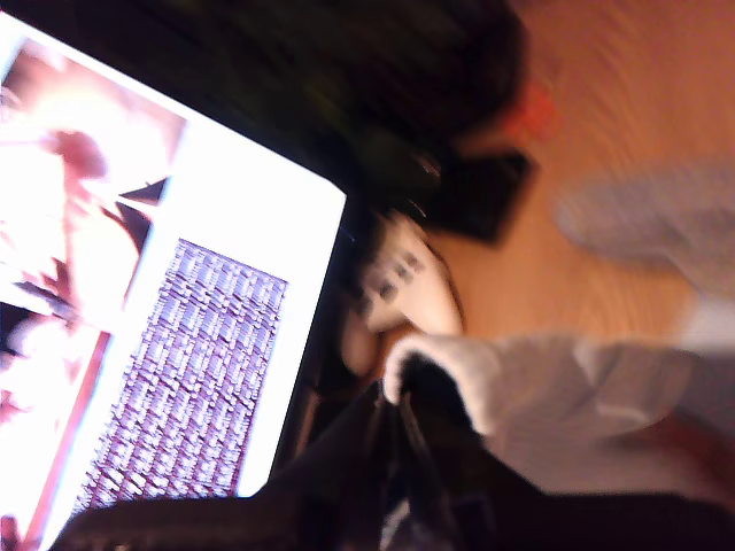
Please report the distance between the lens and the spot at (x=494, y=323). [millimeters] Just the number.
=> 481
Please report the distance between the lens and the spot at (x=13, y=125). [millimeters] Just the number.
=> 366
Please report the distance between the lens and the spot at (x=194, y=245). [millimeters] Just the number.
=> 406
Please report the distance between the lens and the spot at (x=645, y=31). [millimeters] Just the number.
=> 495
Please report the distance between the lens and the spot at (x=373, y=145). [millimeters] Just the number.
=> 551
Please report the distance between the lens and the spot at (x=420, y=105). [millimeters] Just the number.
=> 562
